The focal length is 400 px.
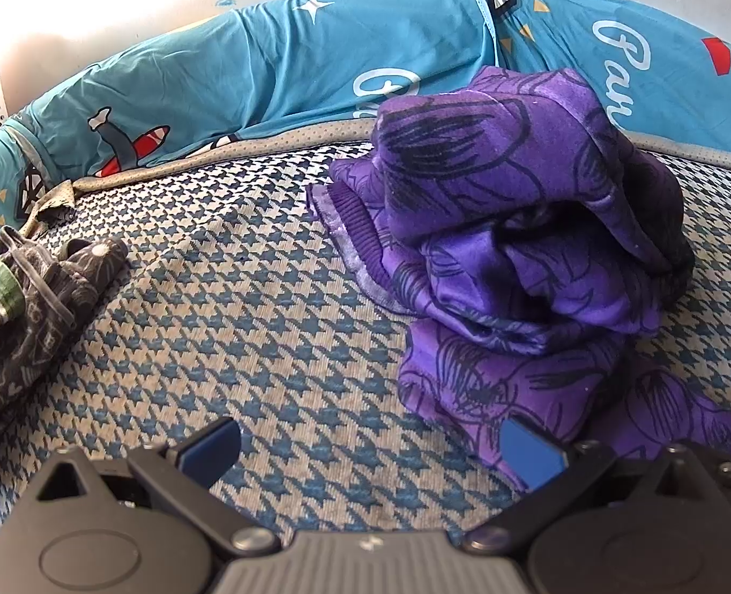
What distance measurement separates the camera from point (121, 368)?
263mm

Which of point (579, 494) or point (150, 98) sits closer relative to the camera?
point (579, 494)

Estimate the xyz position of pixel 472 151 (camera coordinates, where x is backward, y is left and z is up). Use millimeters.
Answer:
(-131, -37, 51)

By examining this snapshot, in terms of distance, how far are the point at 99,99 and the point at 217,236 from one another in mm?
348

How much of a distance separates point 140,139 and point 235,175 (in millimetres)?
200

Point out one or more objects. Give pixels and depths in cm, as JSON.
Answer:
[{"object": "teal printed sheet", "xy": [282, 75], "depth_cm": 40.7}]

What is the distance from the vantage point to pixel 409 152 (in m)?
0.135

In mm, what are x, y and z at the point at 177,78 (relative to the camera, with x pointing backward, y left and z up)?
(-416, 239, 284)

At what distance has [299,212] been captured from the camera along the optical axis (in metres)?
0.346

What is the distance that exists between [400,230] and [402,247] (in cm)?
7.0

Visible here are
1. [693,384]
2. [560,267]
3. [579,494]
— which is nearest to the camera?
[579,494]

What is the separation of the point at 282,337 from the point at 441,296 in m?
0.116

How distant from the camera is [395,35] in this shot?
37.3cm

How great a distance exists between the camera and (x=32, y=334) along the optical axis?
235 mm

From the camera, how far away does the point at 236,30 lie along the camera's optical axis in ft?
1.255

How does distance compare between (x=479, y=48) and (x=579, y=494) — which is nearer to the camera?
(x=579, y=494)

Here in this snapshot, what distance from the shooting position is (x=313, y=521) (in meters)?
0.181

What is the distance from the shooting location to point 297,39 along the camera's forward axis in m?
0.384
